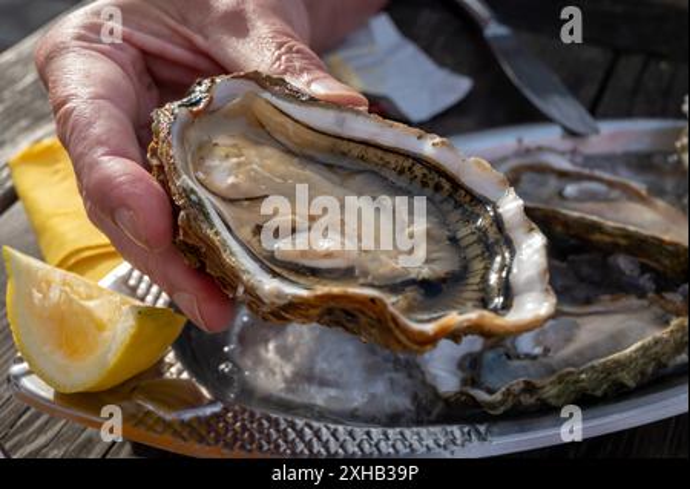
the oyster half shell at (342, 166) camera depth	38.9 centimetres.
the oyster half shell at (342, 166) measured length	11.0 centimetres.
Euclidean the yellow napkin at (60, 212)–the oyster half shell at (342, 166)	11.7 centimetres.
